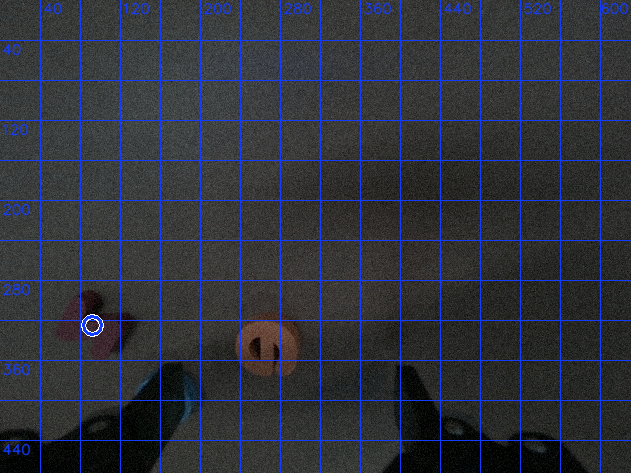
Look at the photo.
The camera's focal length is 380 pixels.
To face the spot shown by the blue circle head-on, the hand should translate 8.3 cm left and 2.4 cm up.
